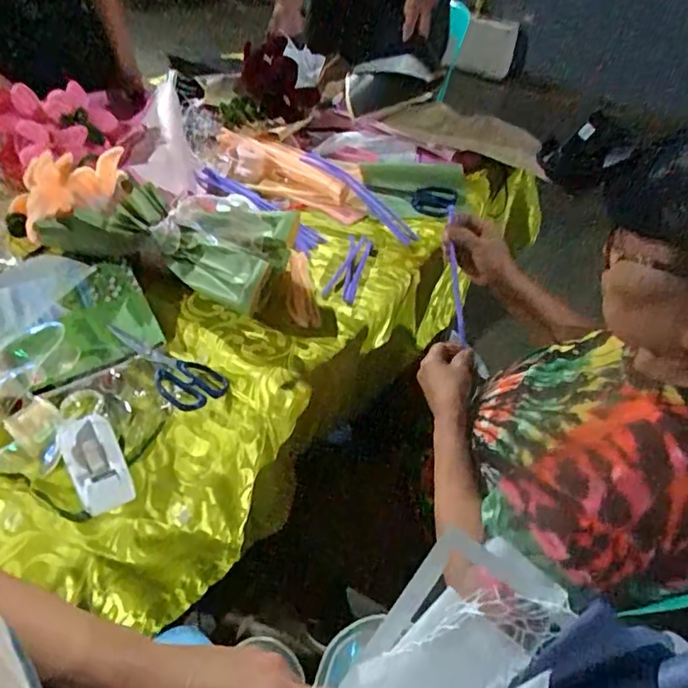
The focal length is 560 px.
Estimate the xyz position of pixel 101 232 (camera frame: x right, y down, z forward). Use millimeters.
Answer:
(-330, -152, 763)

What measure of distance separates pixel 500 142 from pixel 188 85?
0.668 metres

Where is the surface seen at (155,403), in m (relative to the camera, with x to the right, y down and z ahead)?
(-0.221, 0.070, 0.659)

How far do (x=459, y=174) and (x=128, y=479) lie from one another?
75.3cm

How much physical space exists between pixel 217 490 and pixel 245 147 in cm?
64.2

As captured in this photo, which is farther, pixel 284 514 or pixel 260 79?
pixel 260 79

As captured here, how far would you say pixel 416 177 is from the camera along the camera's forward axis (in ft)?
3.354

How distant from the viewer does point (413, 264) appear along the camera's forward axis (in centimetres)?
86.7

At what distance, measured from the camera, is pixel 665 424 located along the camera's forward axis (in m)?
0.541

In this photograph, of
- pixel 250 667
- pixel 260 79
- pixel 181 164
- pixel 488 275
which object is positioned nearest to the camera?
pixel 250 667

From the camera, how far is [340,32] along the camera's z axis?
1331 millimetres

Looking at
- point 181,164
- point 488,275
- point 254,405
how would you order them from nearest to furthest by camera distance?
point 254,405
point 488,275
point 181,164

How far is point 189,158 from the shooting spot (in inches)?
39.55

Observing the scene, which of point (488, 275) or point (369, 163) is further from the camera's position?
point (369, 163)

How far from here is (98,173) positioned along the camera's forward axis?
796 millimetres

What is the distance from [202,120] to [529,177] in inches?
25.26

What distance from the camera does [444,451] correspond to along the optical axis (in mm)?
754

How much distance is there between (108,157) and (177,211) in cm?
12.0

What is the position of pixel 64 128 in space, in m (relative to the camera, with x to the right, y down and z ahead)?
(-0.443, -0.341, 0.889)

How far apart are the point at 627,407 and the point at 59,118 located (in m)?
0.910

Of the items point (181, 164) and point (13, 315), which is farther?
point (181, 164)

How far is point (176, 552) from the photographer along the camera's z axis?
0.600m

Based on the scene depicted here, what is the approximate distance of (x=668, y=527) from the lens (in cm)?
51.2
